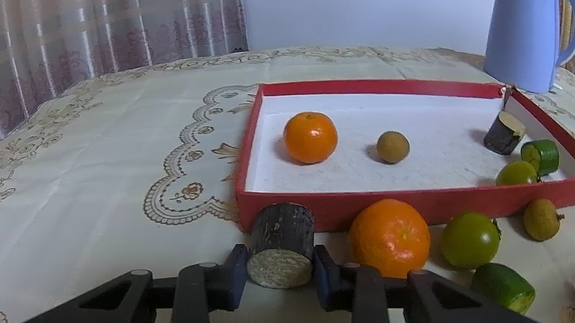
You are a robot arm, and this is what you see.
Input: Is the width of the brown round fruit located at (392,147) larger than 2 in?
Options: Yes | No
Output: No
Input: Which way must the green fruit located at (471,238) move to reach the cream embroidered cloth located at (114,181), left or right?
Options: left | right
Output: left
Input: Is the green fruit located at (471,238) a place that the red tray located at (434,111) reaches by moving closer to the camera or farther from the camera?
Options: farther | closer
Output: closer
